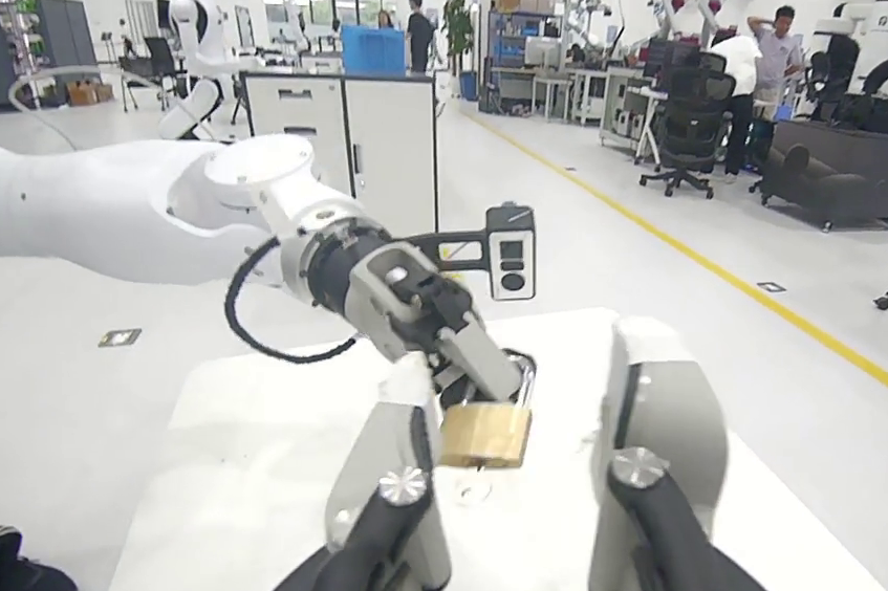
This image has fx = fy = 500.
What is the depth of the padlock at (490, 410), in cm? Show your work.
Real size ≈ 3.8 cm
Edges: (451, 407), (530, 413)
Size in the image = √((530 − 451)² + (413 − 407)²) = 79 px
Distance = focal length × real size ÷ size in the image = 500 × 3.8 ÷ 79 = 24.1 cm
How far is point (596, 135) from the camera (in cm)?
600.6
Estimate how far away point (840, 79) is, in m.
3.373
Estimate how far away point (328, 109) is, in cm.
224.1
